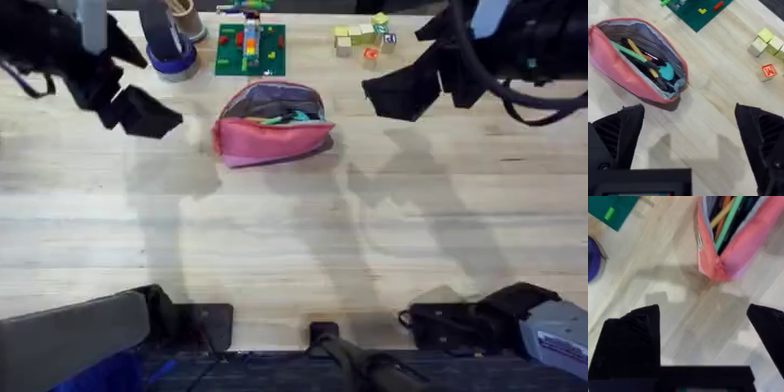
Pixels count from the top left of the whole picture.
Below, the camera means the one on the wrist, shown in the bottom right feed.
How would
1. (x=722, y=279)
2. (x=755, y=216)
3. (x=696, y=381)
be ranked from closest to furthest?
1. (x=696, y=381)
2. (x=755, y=216)
3. (x=722, y=279)

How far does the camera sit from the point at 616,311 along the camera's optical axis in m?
0.379

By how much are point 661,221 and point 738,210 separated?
0.135m

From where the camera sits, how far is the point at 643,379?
0.112 meters

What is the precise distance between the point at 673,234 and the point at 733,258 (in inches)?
5.18

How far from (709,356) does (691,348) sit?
37mm

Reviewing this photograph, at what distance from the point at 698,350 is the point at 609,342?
0.264 m

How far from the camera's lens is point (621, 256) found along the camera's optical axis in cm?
37.6

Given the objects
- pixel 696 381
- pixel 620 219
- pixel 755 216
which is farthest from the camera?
pixel 620 219

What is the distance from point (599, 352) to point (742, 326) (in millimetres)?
297

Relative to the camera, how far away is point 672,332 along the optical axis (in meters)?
0.380

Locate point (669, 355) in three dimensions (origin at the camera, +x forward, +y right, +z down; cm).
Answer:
(38.1, -3.1, 11.9)

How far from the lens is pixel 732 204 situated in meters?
0.330

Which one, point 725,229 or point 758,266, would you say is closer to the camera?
point 725,229

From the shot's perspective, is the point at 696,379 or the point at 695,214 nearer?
the point at 696,379

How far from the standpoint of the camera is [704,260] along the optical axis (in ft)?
1.082

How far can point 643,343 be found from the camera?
0.141 m

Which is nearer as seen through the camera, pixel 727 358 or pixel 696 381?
pixel 696 381

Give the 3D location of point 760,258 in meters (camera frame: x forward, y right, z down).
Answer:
(0.377, 0.131, -0.063)

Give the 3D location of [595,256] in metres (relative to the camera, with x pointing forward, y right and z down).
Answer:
(0.330, -0.158, -0.066)

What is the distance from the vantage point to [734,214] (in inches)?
13.02

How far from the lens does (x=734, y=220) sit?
1.100 feet

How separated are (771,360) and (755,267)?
0.170 metres
